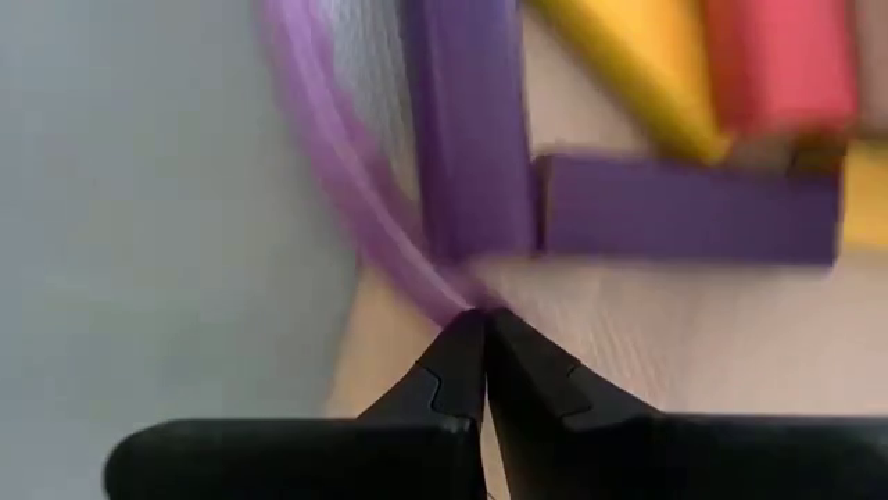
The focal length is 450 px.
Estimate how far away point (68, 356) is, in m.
0.095
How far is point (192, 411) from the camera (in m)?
0.098
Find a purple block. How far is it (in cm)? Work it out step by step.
Position in the image: (645, 209)
Opposite edges: (685, 259), (690, 169)
Size in the image = √((690 − 685)² + (259 − 169)²) = 90 px
Physical size ≈ 2.1 cm
Distance = focal length × physical size / size in the image = 450 × 2.1 / 90 = 10.5 cm
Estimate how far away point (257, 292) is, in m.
0.101
